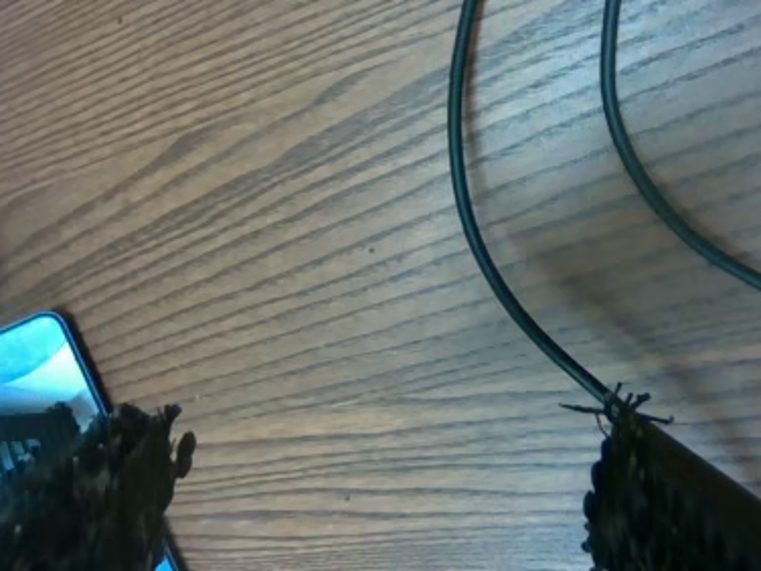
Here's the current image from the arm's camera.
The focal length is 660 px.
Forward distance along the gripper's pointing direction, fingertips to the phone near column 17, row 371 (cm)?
17.1 centimetres

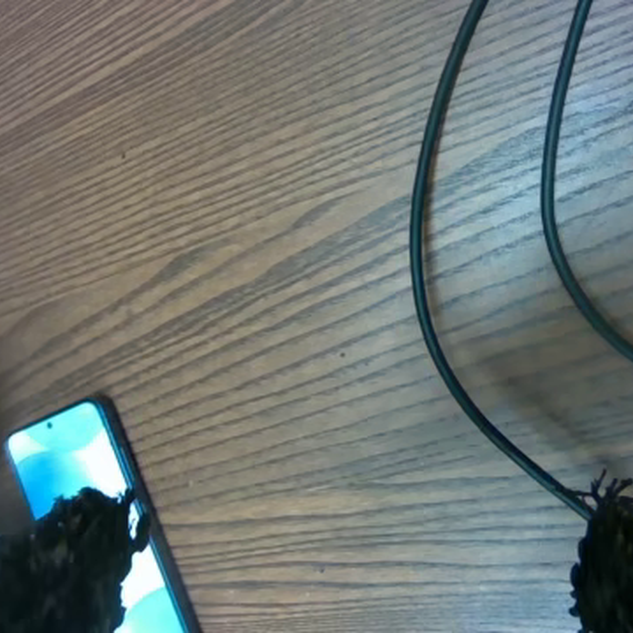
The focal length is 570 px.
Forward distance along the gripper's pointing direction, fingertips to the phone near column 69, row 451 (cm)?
16.4 centimetres

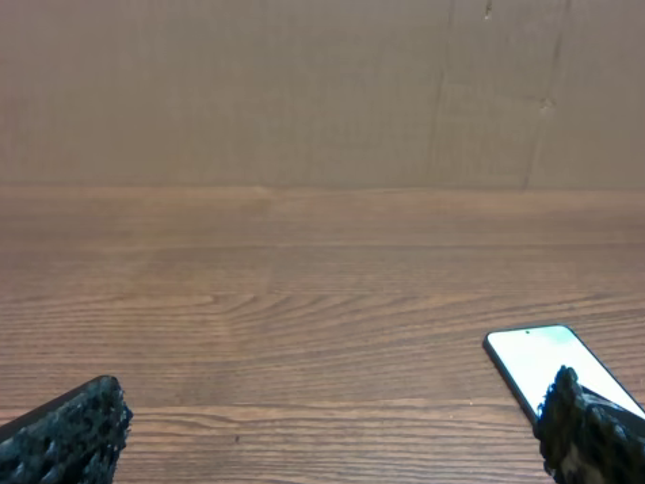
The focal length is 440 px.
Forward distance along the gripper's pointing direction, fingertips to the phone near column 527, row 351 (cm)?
19.7 centimetres

